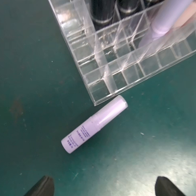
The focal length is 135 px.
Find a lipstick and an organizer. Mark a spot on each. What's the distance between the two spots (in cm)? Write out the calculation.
Lipstick: pixel (93, 127), depth ≈ 14.5 cm
Organizer: pixel (122, 74), depth ≈ 16.4 cm
Difference across the image ≈ 6.7 cm
Depth difference = 16.4 - 14.5 = 1.9 cm
Distance = √(difference across the image² + depth difference²) = √(6.7² + 1.9²) = 7.0 cm
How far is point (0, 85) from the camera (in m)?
0.152
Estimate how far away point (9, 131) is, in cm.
14.9
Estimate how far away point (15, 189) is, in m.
0.146
